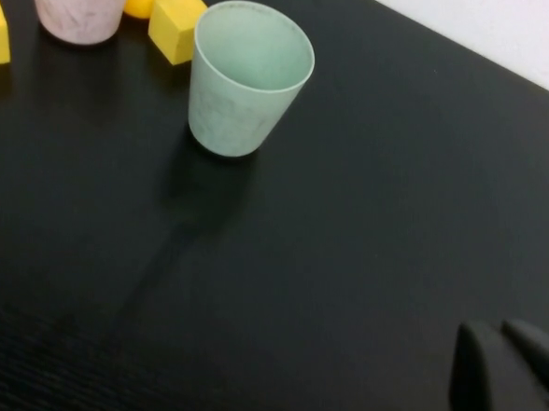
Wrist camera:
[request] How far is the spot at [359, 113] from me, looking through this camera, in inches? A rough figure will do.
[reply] 20 in
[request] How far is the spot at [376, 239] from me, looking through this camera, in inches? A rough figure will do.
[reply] 17 in
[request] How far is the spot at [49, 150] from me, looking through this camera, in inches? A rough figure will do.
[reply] 15 in
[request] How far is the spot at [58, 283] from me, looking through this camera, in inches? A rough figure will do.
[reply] 13 in
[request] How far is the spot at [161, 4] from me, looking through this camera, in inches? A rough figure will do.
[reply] 18 in
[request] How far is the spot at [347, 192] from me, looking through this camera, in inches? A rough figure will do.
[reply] 18 in
